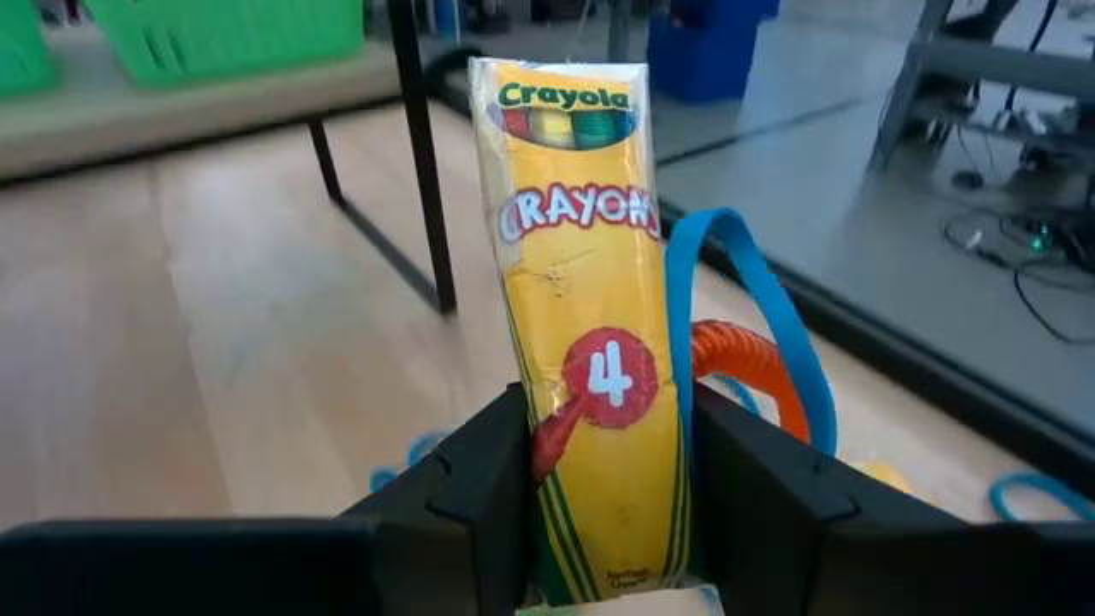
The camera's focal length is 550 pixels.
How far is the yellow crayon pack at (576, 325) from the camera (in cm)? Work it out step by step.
Real size ≈ 2.5 cm
Endpoints: (512, 332), (664, 316)
Apparent size = √((664 − 512)² + (332 − 316)²) = 153 px
Distance from the camera = focal length × real size / apparent size = 550 × 2.5 / 153 = 9.0 cm
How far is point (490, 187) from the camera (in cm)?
9.5
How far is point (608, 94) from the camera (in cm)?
9.6
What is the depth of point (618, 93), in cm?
9.7
